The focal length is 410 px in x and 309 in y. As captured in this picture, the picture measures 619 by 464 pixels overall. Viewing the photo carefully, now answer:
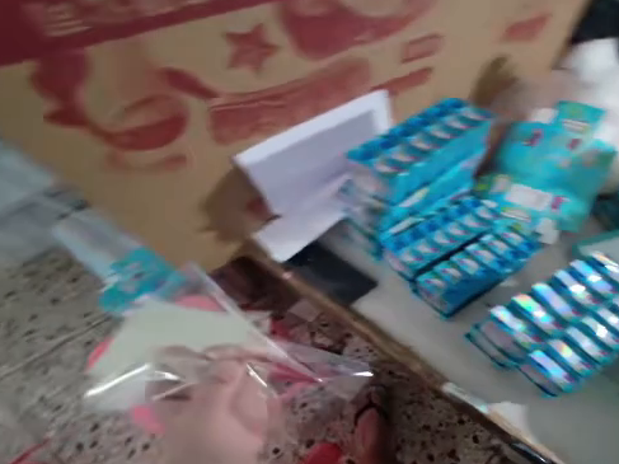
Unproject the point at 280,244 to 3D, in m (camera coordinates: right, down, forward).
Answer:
(-0.042, 0.031, 0.707)

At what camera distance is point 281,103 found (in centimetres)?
54.7

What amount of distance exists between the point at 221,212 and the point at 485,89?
0.579 metres

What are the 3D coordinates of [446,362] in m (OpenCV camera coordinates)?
(0.209, 0.272, 0.583)

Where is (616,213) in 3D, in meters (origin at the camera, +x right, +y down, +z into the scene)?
(0.599, -0.055, 0.684)

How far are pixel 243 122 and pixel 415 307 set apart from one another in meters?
0.418

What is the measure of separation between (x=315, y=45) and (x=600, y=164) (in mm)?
565

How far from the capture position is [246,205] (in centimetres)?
66.0

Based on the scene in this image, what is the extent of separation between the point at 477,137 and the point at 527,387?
0.500 meters

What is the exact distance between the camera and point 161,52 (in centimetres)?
43.3

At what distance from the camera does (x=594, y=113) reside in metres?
0.671

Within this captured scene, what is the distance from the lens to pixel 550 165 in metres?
0.683

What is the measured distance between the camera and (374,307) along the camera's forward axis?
2.170ft

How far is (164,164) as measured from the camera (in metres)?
0.545

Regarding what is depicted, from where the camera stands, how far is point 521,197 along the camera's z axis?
0.691 meters

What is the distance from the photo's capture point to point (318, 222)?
691mm
